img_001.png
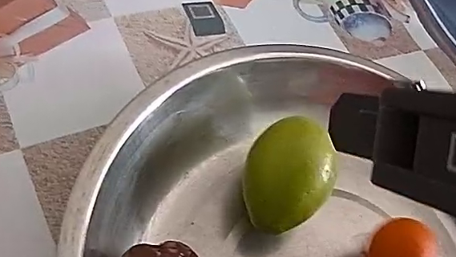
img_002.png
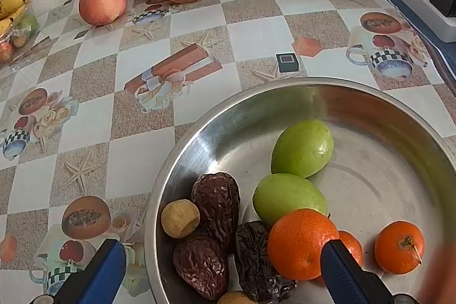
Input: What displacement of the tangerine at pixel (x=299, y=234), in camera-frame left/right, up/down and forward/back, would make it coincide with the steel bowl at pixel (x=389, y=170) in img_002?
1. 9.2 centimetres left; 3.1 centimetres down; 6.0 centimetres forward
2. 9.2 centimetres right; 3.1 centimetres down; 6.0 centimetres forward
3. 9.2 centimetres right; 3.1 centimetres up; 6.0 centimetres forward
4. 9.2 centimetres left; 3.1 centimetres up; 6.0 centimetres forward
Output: 3
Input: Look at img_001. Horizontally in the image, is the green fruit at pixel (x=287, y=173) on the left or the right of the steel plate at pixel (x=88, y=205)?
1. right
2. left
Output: 1
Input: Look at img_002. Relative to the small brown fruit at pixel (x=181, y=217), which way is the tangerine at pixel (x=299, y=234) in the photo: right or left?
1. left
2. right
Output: 2
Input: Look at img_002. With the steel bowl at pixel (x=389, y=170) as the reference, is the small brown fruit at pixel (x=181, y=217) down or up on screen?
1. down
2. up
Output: 1
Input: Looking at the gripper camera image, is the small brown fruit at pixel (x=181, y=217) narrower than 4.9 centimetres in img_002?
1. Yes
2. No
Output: 1
